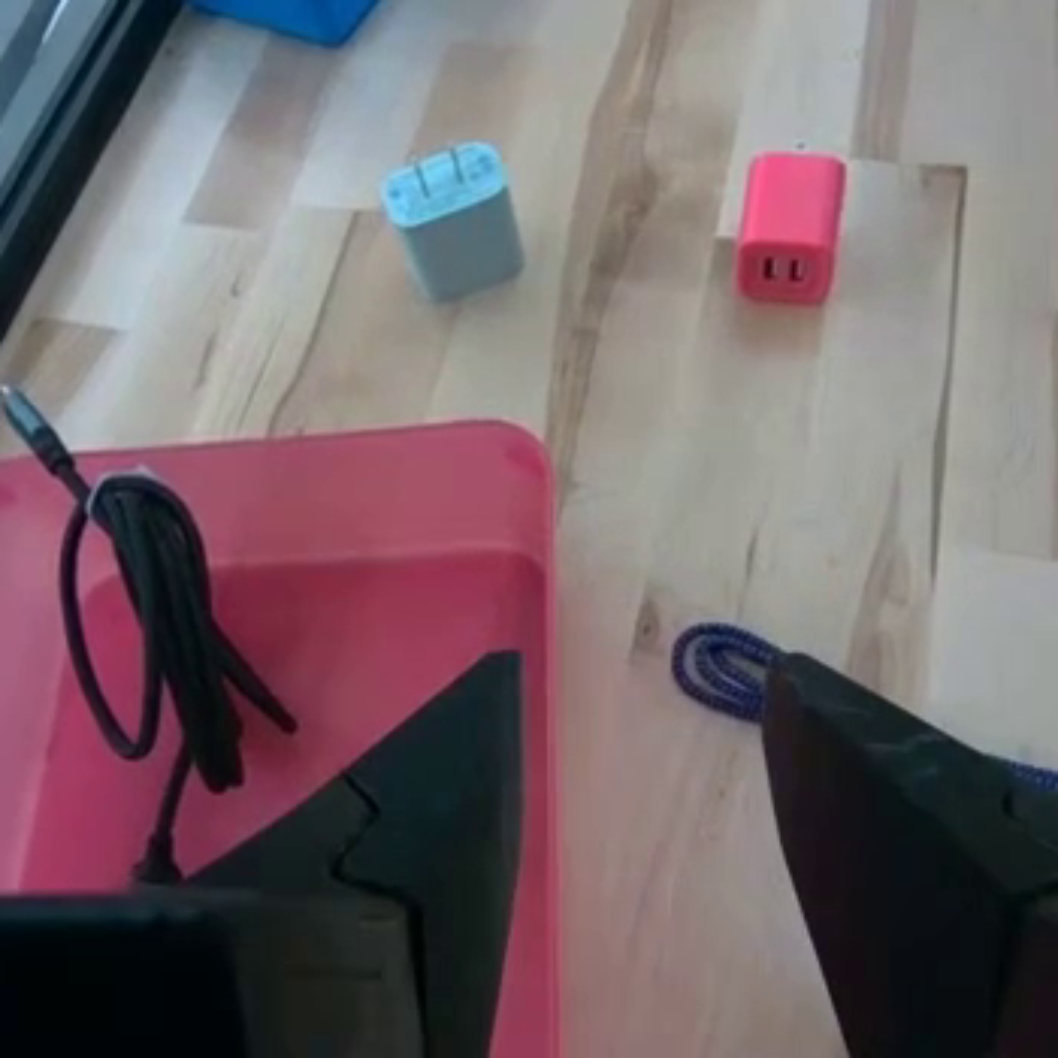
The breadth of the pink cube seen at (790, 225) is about 3.1 centimetres.
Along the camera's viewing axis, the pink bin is 31.5 centimetres out.
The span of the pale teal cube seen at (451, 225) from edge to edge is 4.0 centimetres.
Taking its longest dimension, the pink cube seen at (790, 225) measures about 5.1 centimetres.
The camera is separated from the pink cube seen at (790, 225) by 32.1 centimetres.
